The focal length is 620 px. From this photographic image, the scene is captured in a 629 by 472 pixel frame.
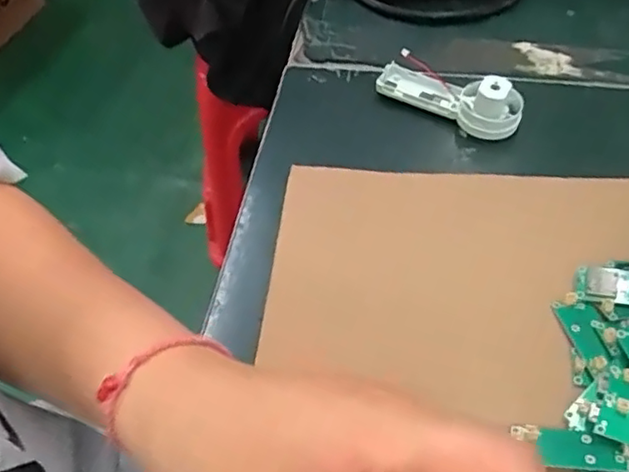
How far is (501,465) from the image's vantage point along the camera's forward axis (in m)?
0.142

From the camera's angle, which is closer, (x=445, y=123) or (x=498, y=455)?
(x=498, y=455)

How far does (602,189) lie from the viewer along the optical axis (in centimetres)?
34.0

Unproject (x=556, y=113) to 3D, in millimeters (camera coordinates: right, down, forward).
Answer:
(160, -81, 398)

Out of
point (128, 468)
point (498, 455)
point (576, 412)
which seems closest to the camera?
point (498, 455)

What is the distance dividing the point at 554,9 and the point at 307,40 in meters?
0.188

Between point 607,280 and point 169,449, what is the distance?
0.220m

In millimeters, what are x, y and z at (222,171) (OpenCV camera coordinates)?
(-156, -110, 1078)

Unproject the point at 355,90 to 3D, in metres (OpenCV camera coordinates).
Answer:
(0.028, -0.097, 0.411)

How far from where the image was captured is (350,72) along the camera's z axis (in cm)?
41.5

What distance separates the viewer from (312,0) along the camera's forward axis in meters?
0.475

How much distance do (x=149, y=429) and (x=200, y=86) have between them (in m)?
0.884

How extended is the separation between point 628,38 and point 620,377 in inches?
11.73

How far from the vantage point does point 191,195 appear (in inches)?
52.24

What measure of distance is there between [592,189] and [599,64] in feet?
0.377

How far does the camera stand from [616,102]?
39.4 centimetres

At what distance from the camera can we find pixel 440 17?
1.431 feet

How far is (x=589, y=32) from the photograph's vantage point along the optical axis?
44.4cm

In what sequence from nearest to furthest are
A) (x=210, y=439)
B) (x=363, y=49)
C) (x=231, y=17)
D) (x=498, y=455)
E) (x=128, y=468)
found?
(x=498, y=455)
(x=210, y=439)
(x=128, y=468)
(x=363, y=49)
(x=231, y=17)

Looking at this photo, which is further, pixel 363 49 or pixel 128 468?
pixel 363 49

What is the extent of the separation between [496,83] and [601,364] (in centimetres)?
17.9

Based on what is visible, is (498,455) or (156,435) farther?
(156,435)

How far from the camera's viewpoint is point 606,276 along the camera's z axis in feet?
0.959
